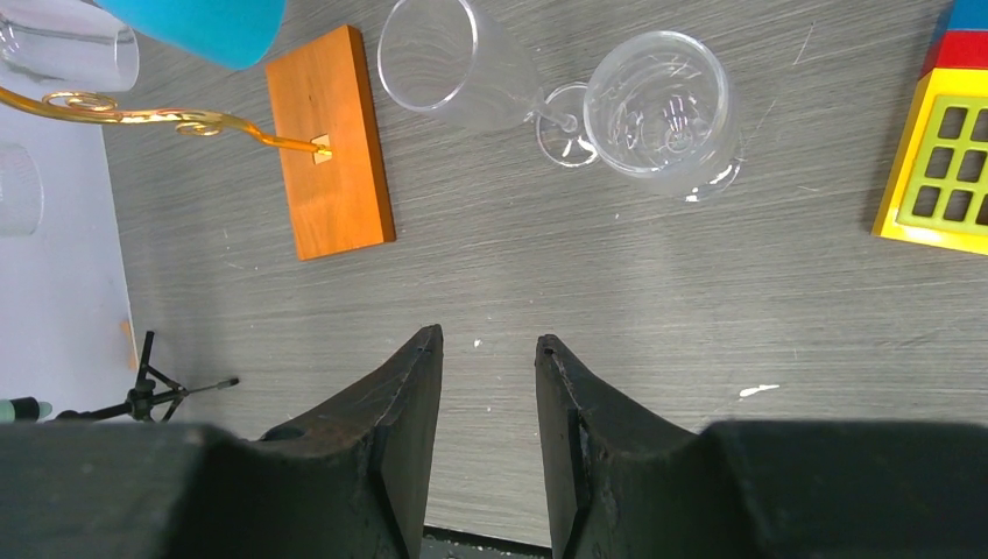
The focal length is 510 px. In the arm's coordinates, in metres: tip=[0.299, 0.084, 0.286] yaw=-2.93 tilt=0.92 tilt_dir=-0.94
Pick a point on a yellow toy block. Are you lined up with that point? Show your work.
Yellow toy block: at (934, 200)
Where the gripper would land if it went straight down: (659, 282)
Offset right in the picture ≈ 0.157 m
Offset up in the picture ≈ 0.054 m
Picture right, in the arm's axes = (cos(yaw), sin(yaw)) = (cos(-2.93), sin(-2.93)) = (-0.978, -0.210)
Picture up, in the arm's axes = (-sin(yaw), cos(yaw)) = (0.210, -0.978)
Move = offset right * picture right + offset up * picture up = 0.157 * (-0.978, -0.210) + 0.054 * (0.210, -0.978) = (-0.142, -0.086) m
New position = tip + move = (0.299, 0.084) + (-0.142, -0.086) = (0.157, -0.002) m
Distance to move = sqrt((-0.142)^2 + (-0.086)^2) = 0.166 m
Lined up (within 0.02 m)? 0.166 >= 0.02, so no
